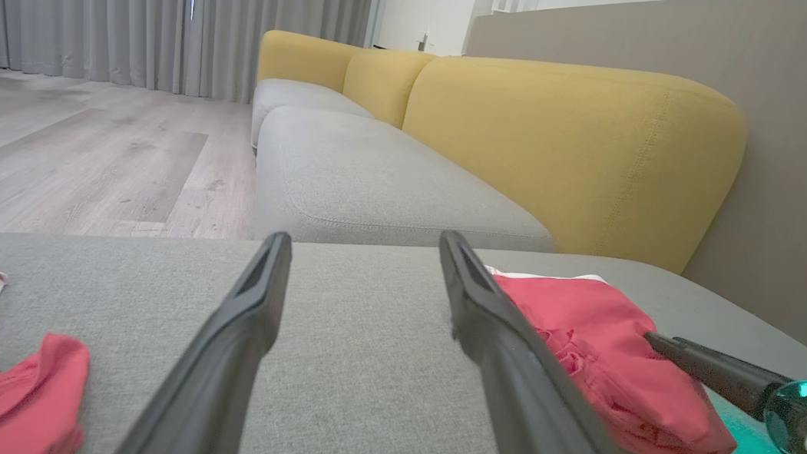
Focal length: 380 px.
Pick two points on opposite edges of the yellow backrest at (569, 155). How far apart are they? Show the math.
True span: about 41.1 cm
Opposite edges: (555, 241), (585, 66)
Span in pixels = sqrt((585 - 555)^2 + (241 - 66)^2) = 178 px
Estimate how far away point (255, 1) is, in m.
3.15
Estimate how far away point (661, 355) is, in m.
0.25
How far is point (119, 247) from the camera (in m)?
0.35
